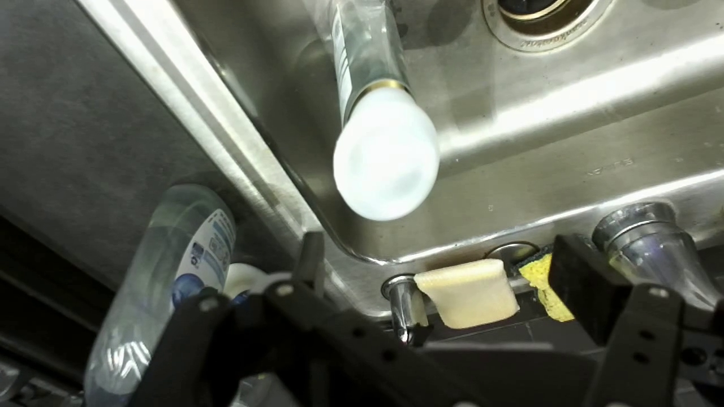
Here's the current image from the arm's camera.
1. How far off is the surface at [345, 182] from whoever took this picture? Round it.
20 centimetres
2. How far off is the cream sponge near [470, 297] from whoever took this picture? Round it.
37 centimetres
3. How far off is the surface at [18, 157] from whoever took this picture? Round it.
29 centimetres
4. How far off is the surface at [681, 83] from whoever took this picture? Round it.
38 centimetres
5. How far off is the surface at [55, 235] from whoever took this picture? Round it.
34 centimetres
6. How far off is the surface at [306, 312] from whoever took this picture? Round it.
10 centimetres
